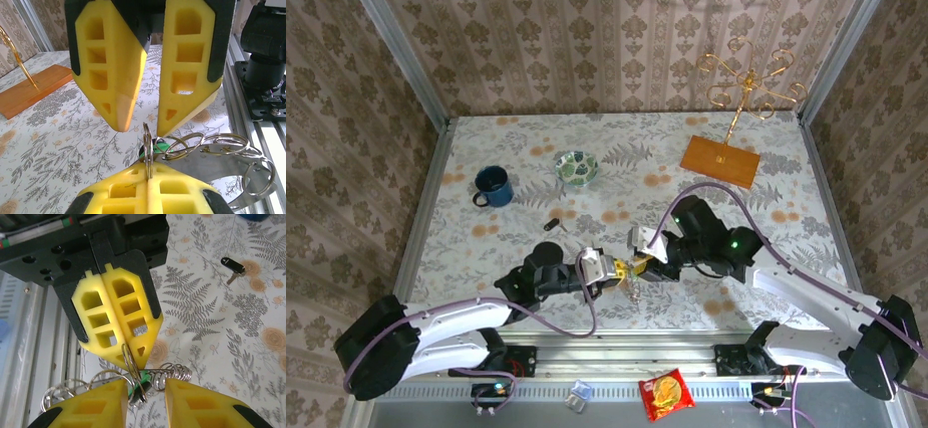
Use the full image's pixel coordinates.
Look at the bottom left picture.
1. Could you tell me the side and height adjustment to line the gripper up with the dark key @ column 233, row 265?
17.4 cm right and 2.7 cm up to line up with the dark key @ column 233, row 265.
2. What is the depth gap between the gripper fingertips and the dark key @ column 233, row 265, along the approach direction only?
Around 27.8 cm to go.
